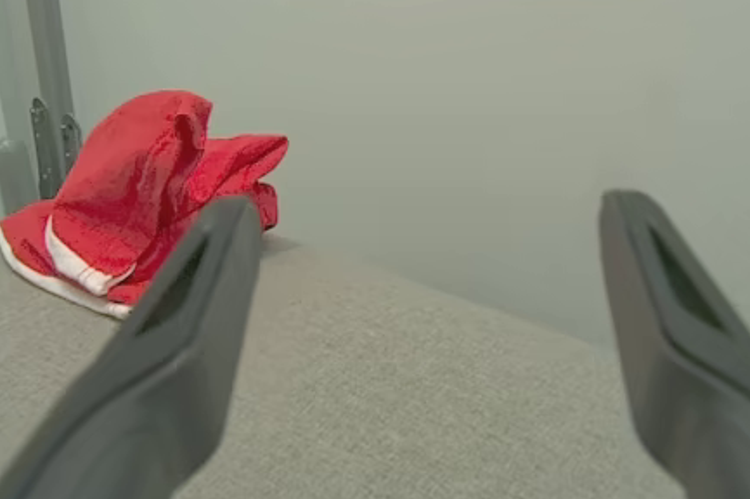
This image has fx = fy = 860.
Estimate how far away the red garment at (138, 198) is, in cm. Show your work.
Physical size ≈ 16.1 cm
Edge pixels: (15, 268), (251, 135)
Size in pixels = √((251 - 15)² + (268 - 135)²) = 271 px
Distance from the camera = focal length · physical size / size in pixels = 860 · 16.1 / 271 = 51.1 cm
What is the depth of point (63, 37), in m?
1.113
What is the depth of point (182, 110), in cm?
43.3
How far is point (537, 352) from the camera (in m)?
0.455
